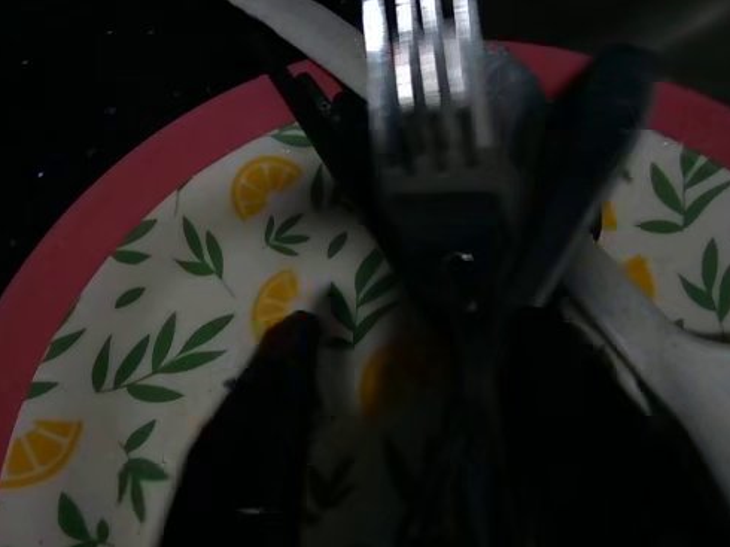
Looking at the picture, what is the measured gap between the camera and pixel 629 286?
0.134m

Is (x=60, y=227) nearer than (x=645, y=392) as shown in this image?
No

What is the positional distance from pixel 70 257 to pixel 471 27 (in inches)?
4.34

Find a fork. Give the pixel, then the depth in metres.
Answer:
(420, 40), 0.118 metres

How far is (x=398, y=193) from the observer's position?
0.397 ft

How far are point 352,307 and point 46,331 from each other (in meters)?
0.074

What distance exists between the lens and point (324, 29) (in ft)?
0.524

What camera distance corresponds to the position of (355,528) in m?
0.125

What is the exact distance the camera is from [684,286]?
14.2 cm

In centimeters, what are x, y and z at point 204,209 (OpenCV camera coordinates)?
(-4.2, -1.7, 15.7)

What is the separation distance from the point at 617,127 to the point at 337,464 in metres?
0.088

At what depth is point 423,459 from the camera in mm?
127

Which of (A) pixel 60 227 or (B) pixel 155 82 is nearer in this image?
(A) pixel 60 227

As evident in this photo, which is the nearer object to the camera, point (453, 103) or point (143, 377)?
point (453, 103)

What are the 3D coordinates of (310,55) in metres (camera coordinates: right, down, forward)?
(-0.015, -0.059, 0.161)

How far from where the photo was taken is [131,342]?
148 mm

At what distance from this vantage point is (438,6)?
0.118m
